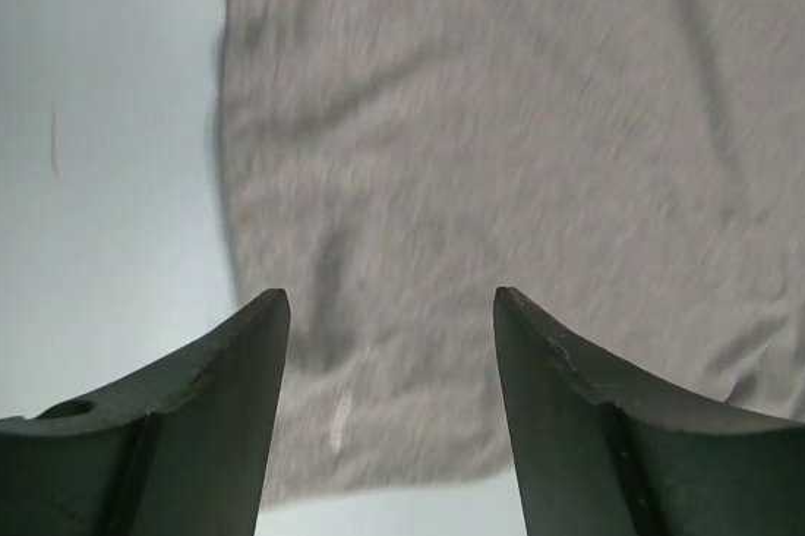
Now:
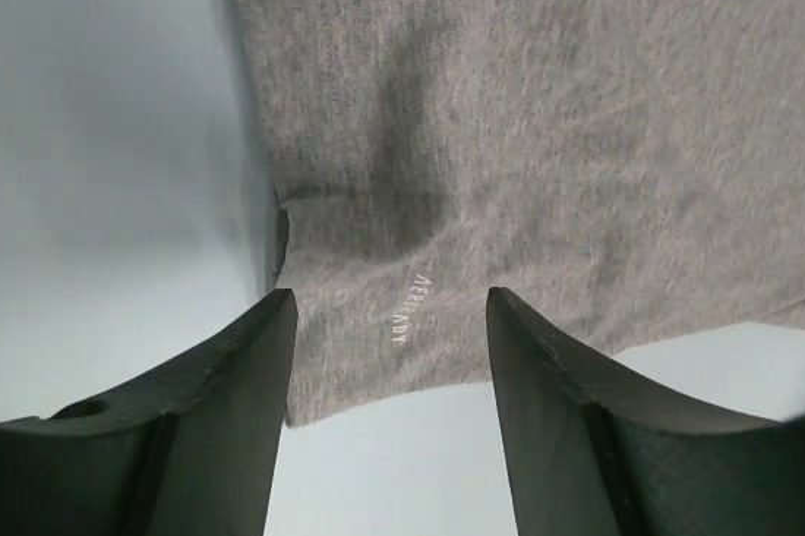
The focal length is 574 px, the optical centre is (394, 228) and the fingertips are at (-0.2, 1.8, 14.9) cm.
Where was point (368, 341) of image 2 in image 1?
[310, 448]
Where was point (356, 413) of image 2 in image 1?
[302, 513]
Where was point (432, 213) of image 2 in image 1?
[349, 348]
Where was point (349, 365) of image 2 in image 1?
[296, 465]
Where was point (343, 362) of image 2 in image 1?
[291, 462]
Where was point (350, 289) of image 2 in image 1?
[296, 404]
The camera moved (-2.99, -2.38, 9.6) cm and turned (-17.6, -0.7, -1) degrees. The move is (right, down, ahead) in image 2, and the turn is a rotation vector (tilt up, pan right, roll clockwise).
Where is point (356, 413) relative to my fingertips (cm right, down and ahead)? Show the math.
Match in image 1: (302, 513)
Lens distortion: small
Corrected for the turn = (302, 513) rotated by (17.6, 0.7, 1) degrees = (314, 315)
Disparity in y = 315 − 413 = -98 px
Pixels from centre = 315 − 228 = 87 px
Depth = (focal length × move down − pixels from centre × move ahead) / disparity = (574 × (-2.38) − 87 × 9.6) / (-98) = (-1366.12 − 835.2) / (-98) = -2201.32 / (-98) = 22.5 cm
Right of the camera = (x − centre x) × depth / focal length = (356 − 394) × 22.5 / 574 = -1.5 cm
Down from the camera = (y − centre y) × depth / focal length = (413 − 228) × 22.5 / 574 = 7.3 cm
Offset = (right, down, depth) − fingertips = (-1.5, 7.3, 22.5) − (-0.2, 1.8, 14.9) = (-1.3, 5.5, 7.6) cm
Between the fingers? no
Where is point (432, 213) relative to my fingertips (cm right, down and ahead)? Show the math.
Match in image 1: (349, 348)
Lens distortion: small
Corrected for the turn = (349, 348) rotated by (17.6, 0.7, 1) degrees = (356, 169)
Disparity in x = 356 − 432 = -76 px
Pixels from centre = 356 − 394 = -38 px
Depth = (focal length × move right − pixels from centre × move ahead) / disparity = (574 × (-2.99) − (-38) × 9.6) / (-76) = (-1716.26 − (-364.8)) / (-76) = -1351.46 / (-76) = 17.8 cm
Right of the camera = (x − centre x) × depth / focal length = (432 − 394) × 17.8 / 574 = 1.2 cm
Down from the camera = (y − centre y) × depth / focal length = (213 − 228) × 17.8 / 574 = -0.5 cm
Offset = (right, down, depth) − fingertips = (1.2, -0.5, 17.8) − (-0.2, 1.8, 14.9) = (1.4, -2.3, 2.9) cm
Between the fingers? no
